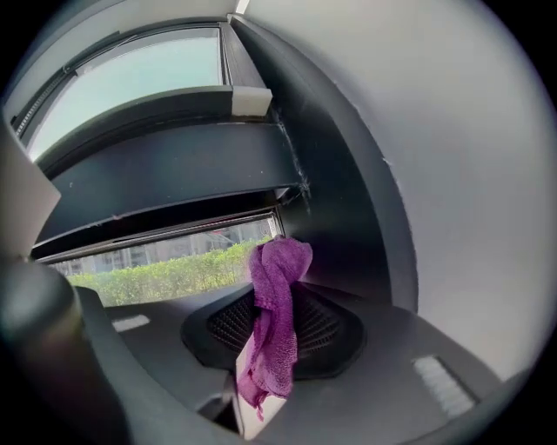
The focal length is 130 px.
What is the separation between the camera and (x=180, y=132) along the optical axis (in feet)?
0.24

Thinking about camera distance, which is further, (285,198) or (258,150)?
(285,198)

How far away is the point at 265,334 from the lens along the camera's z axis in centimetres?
8.0

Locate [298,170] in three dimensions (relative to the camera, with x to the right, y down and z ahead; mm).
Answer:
(16, -36, 98)

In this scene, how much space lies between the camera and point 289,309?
0.09m

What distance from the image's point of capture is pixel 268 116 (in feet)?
0.33

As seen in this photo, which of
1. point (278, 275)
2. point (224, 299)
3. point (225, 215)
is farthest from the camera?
point (225, 215)

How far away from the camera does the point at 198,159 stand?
75 mm

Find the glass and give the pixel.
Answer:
[174,269]

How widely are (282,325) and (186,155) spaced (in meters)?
0.14

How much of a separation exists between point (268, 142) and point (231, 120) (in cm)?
3.6

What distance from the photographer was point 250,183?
0.08 meters

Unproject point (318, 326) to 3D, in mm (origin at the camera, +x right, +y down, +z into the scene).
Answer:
(25, 67, 64)

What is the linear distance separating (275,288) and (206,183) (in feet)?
0.28

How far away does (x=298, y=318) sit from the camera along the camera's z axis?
0.286 ft

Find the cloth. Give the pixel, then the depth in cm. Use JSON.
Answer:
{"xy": [277, 322], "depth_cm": 8.4}

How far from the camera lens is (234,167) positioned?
0.270 ft

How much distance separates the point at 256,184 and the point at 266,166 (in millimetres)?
17

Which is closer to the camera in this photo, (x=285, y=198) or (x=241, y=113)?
(x=241, y=113)
